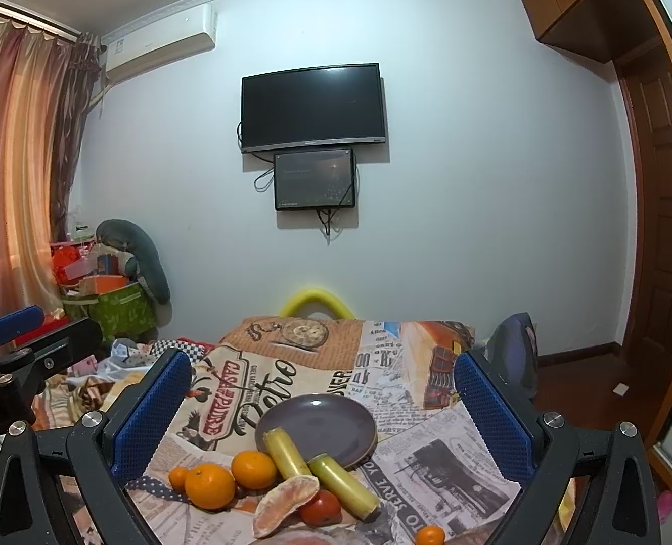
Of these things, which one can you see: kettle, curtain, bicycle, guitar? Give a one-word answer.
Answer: Curtain
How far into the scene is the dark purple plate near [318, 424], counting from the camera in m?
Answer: 0.50 m.
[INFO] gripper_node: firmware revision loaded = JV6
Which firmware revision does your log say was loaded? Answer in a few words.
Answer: Revision JV6
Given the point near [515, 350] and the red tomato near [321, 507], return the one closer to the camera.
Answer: The red tomato.
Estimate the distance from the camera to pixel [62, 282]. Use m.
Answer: 1.24 m.
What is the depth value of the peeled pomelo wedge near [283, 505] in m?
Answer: 0.29 m.
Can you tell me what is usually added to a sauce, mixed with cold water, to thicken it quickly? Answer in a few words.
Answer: Cornstarch
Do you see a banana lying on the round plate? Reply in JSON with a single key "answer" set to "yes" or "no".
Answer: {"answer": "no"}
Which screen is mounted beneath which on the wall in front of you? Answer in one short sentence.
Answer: The smaller screen is mounted under the larger one.
